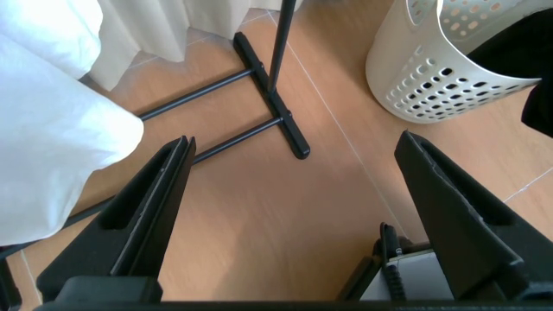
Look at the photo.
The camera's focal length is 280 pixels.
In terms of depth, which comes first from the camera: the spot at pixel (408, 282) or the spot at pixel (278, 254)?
The spot at pixel (408, 282)
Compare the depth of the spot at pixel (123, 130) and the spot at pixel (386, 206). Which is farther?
The spot at pixel (386, 206)
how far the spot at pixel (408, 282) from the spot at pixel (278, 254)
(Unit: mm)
312 mm
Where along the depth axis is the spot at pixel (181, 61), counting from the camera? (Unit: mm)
789 mm
